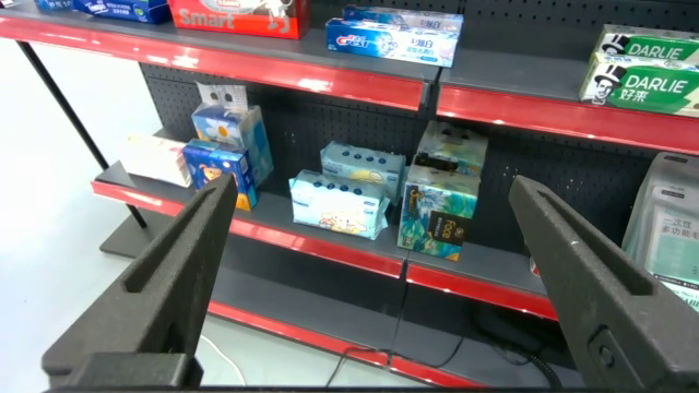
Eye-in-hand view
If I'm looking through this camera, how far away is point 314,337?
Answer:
103.0 centimetres
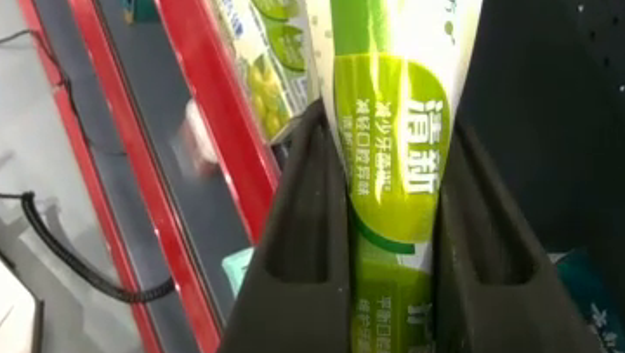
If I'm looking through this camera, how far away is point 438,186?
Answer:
8.5 centimetres
